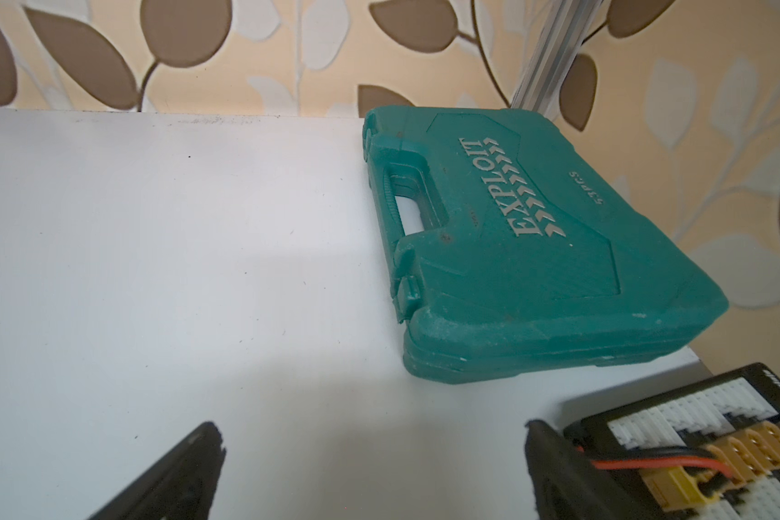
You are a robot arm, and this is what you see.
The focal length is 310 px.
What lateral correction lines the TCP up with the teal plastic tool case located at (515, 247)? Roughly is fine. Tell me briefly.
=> Close to 9 cm to the right.
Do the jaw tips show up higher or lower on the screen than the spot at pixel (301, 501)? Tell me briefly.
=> The jaw tips are higher in the picture.
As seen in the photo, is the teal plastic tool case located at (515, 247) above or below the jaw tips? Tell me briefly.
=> In the photo, the teal plastic tool case located at (515, 247) is above the jaw tips.
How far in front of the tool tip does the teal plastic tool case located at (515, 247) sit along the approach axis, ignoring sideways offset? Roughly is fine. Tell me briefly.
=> Roughly 11 cm.
